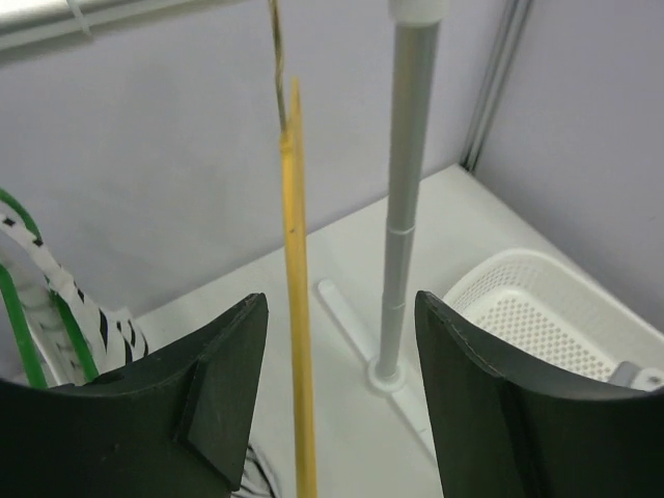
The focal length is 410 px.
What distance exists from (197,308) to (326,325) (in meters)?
0.218

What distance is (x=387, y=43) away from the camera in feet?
1.907

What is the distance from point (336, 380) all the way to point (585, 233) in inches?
20.55

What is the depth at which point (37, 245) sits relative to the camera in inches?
9.67

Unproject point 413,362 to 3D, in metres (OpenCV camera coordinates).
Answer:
(0.116, 0.172, 0.616)

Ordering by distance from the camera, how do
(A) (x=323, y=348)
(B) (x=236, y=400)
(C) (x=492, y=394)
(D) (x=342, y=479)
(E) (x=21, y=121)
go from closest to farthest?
(C) (x=492, y=394)
(B) (x=236, y=400)
(E) (x=21, y=121)
(D) (x=342, y=479)
(A) (x=323, y=348)

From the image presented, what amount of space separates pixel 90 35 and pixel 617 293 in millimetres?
849

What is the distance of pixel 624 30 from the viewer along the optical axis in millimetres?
545

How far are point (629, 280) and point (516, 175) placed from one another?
0.909ft

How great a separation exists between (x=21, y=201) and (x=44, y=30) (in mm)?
194

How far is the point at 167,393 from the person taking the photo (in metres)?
0.067

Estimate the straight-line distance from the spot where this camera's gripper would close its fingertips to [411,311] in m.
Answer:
0.541

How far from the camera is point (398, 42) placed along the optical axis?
180 mm

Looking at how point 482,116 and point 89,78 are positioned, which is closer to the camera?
point 89,78

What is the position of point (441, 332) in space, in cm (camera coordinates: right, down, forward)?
(2.8, 2.3, 11.1)

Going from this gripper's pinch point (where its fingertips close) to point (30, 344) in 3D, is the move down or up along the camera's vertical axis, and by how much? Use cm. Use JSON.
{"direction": "down", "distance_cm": 2.7}

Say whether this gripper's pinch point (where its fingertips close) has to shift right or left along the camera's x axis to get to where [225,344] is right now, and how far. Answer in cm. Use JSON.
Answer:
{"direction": "left", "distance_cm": 2.8}

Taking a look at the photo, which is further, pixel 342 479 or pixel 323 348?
pixel 323 348

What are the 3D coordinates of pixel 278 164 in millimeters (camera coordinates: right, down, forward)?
(-90, -131, 622)

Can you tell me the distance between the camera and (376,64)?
597 millimetres

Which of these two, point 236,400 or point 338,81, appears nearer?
point 236,400

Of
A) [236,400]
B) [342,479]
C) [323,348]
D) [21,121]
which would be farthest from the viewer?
[323,348]

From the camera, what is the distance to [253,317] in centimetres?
12.5

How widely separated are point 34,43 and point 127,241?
26.8cm

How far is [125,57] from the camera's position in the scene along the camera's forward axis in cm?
41.2

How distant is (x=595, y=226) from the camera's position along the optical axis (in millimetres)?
709

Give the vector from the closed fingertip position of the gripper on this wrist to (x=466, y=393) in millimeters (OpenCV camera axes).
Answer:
(27, 12, -62)
